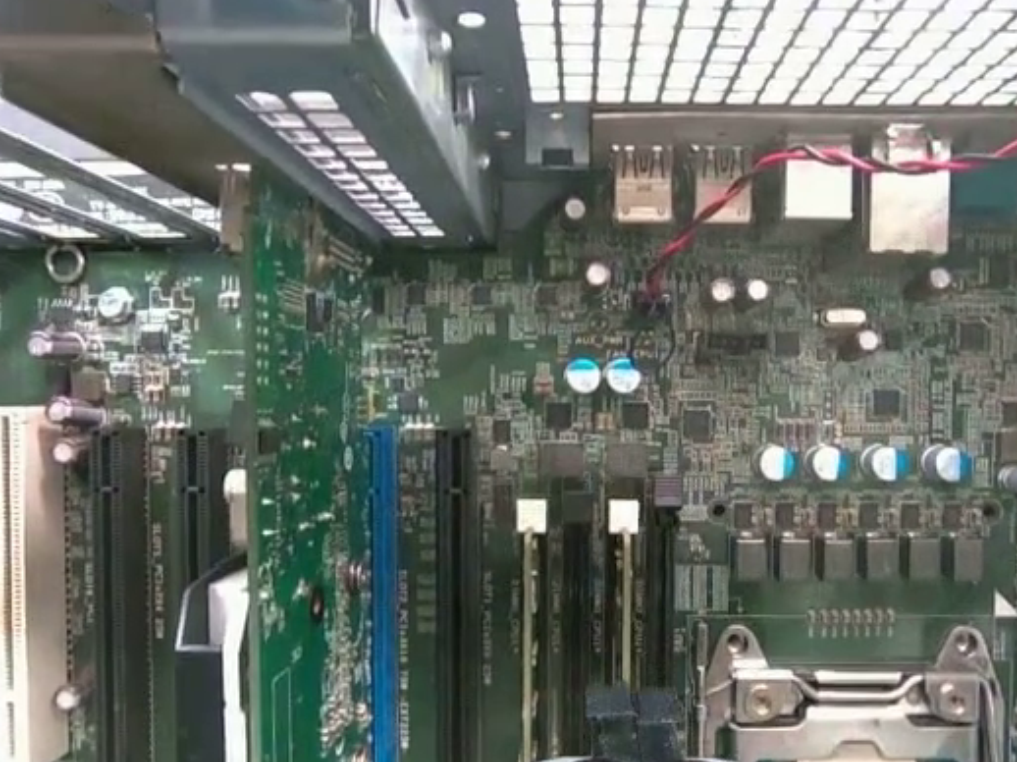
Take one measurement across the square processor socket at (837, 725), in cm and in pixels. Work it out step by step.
Actual span ≈ 7.6 cm
Edge pixels: (701, 725), (1008, 725)
Apparent span = 1008 - 701 = 307 px
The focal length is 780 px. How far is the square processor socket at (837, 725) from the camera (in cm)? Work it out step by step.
Depth = focal length · actual span / apparent span = 780 · 7.6 / 307 = 19.3 cm
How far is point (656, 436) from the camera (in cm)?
18.9
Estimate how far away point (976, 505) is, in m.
0.189
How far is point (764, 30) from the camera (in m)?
0.119
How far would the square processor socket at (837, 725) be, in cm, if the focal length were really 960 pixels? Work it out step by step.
Depth = focal length · actual span / apparent span = 960 · 7.6 / 307 = 23.8 cm
